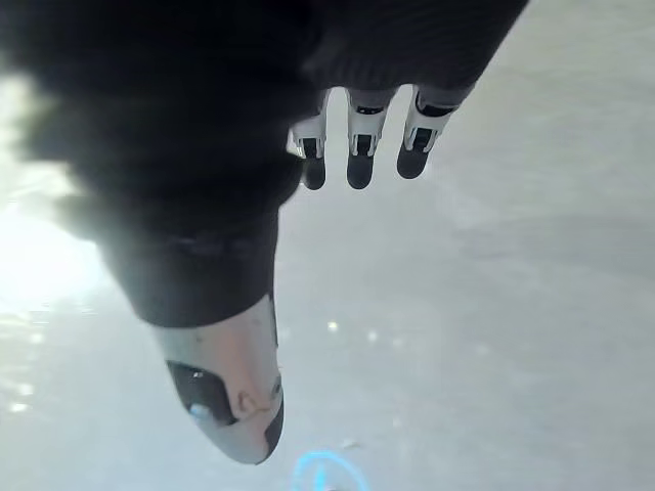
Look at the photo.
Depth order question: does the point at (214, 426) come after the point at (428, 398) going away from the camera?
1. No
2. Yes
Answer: 1. No
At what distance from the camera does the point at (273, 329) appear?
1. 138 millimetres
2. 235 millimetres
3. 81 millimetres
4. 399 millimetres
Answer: 3. 81 millimetres
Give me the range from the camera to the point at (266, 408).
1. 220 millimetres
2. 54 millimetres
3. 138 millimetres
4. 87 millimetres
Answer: 4. 87 millimetres
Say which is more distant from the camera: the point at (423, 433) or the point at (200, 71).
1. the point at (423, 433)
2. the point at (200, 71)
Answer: 1. the point at (423, 433)
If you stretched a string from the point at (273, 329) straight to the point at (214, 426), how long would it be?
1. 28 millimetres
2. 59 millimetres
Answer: 1. 28 millimetres
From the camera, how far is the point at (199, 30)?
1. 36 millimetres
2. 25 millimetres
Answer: 1. 36 millimetres
